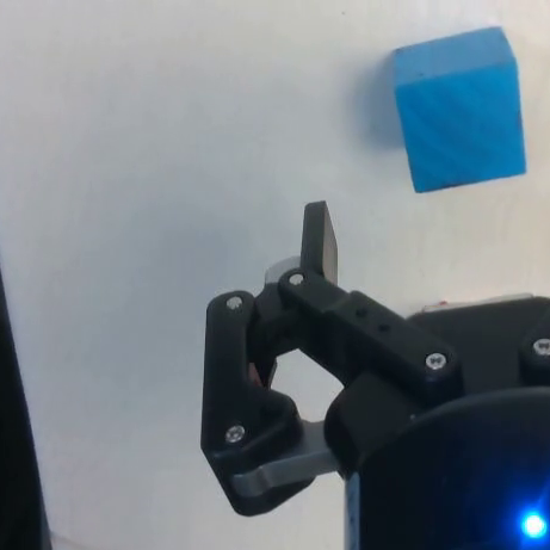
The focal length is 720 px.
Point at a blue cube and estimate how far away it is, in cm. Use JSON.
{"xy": [456, 84], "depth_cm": 28.7}
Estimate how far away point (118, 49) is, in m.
0.337
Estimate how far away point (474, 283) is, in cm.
40.6
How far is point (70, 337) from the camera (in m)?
0.435
